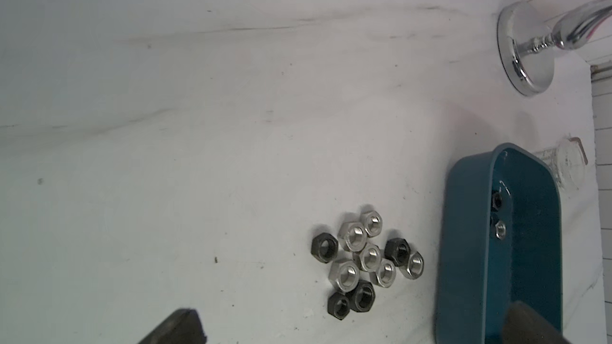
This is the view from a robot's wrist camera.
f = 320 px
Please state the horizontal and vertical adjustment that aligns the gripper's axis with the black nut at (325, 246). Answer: The alignment correction needed for the black nut at (325, 246) in the gripper's own frame is 0.5 in to the left and 4.9 in down.
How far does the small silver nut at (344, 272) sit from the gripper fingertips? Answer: It's 8.3 in.
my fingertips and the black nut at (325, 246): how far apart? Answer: 7.8 in in a straight line.
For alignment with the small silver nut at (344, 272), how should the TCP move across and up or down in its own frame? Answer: Shift 0.2 in to the right and 5.9 in down.
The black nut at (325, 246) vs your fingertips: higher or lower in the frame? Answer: In the frame, the black nut at (325, 246) appears higher than the fingertips.
